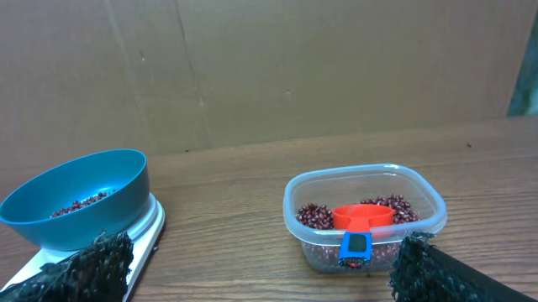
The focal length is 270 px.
**Give the horizontal offset in the image from the fingertips to the bowl at (111, 170).**
Left 252 millimeters

**Which way should I jog the tool to line it up with the scale at (145, 229), left or right?**
Left

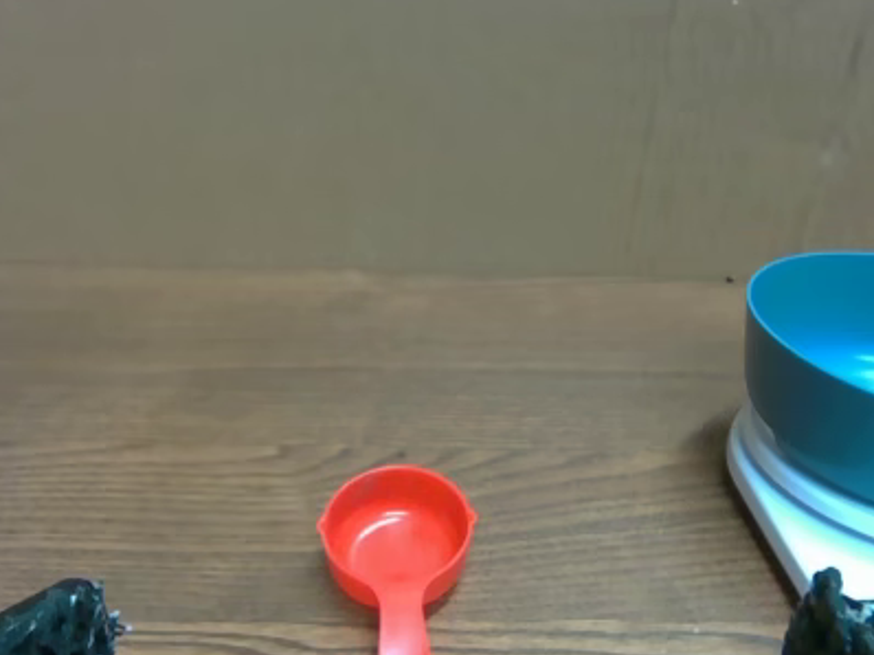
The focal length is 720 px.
**Give the horizontal offset in the image from the fingertips to the scoop at (396, 524).**
Left 29 millimeters

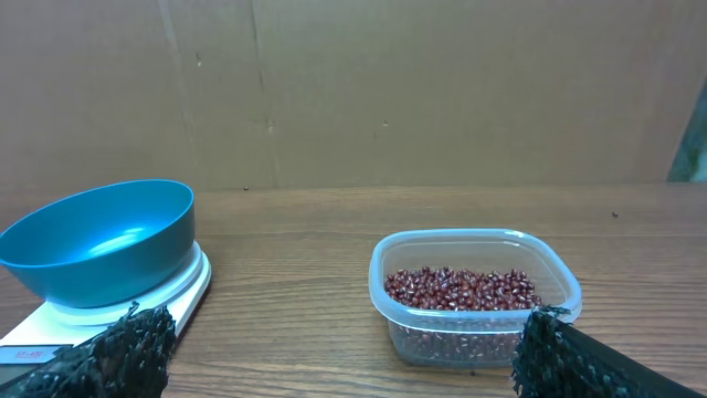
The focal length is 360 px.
**Give the horizontal offset in the image from the fingertips to the blue bowl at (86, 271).**
Left 215 millimeters

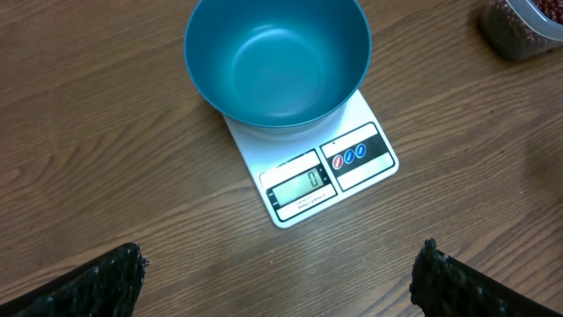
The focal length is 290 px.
**Give the horizontal offset in the image from the fingertips to the white scale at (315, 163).**
Right 36 millimeters

